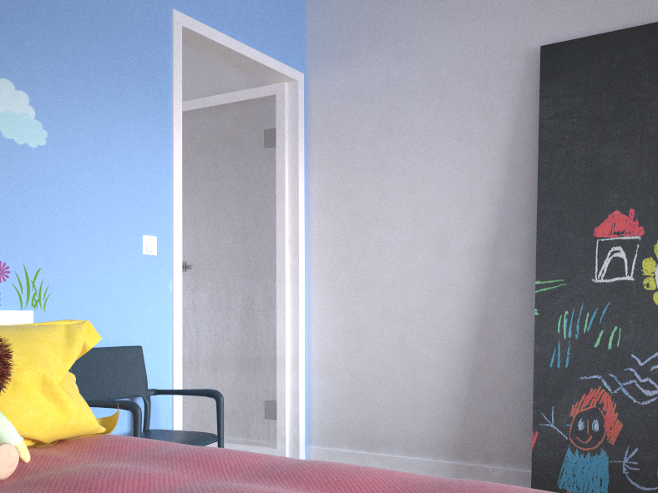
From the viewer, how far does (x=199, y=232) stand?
14.2 feet

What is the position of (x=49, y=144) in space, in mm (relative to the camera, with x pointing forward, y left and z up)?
(2676, 1013, 369)

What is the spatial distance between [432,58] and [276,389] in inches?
74.5

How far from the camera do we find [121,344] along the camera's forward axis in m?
2.90

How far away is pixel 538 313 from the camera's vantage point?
3260 millimetres

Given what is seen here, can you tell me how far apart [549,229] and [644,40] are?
0.87 metres

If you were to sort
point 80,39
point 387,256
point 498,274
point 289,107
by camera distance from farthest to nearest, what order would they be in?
point 289,107 → point 387,256 → point 498,274 → point 80,39

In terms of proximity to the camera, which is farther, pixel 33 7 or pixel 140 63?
pixel 140 63

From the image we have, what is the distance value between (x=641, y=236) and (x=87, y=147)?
88.3 inches

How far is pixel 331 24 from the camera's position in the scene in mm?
4135

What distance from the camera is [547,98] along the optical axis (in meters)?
3.43

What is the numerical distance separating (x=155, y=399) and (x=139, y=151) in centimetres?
103

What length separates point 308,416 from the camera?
4.00 m

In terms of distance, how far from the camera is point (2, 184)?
2.50m

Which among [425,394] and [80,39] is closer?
[80,39]

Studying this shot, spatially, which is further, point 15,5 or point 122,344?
point 122,344

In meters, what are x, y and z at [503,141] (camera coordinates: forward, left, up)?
(3.57, -0.82, 0.49)

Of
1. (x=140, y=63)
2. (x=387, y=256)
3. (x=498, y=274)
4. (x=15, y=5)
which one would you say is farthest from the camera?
(x=387, y=256)

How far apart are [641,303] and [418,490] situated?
2.06 m

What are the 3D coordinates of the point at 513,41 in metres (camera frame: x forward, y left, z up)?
(3.59, -0.86, 0.95)

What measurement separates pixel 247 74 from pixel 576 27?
1.85 m

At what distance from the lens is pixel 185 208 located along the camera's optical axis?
439cm

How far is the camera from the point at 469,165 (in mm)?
3648
